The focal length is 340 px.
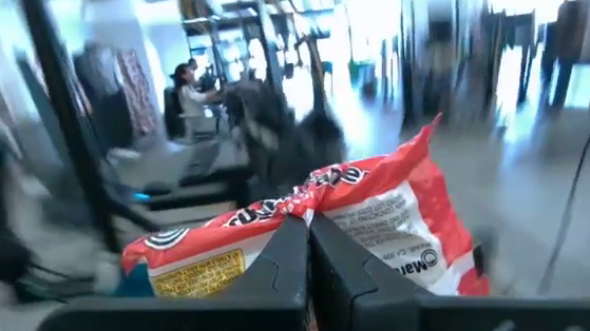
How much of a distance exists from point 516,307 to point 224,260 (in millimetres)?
80

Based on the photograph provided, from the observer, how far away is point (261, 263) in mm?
71

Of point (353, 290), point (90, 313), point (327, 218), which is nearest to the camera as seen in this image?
point (90, 313)

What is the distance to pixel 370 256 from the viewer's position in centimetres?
7.5

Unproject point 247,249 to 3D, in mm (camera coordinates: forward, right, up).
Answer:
(103, -14, -25)

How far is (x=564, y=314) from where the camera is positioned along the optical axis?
37 millimetres

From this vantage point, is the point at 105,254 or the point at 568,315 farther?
the point at 105,254

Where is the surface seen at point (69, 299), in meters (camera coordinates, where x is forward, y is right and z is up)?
(0.787, -0.544, -0.324)

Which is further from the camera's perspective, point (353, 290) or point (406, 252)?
point (406, 252)

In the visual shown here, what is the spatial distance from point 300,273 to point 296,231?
0.023 metres

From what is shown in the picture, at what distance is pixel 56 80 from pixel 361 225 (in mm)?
772

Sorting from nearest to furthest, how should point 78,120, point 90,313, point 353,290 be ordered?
point 90,313
point 353,290
point 78,120

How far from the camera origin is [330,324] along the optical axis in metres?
0.078

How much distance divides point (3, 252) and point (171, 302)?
3.245 feet

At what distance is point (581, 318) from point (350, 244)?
0.049 meters

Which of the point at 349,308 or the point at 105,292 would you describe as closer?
the point at 349,308

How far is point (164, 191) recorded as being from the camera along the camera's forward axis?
120.8cm

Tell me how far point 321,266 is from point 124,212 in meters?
0.758

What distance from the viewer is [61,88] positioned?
0.667m

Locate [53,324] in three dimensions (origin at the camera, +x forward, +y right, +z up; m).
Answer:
(0.033, -0.025, -0.016)

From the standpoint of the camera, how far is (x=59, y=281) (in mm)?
815

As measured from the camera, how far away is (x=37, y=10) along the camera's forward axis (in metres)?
0.645

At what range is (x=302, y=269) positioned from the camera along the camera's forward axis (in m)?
0.069
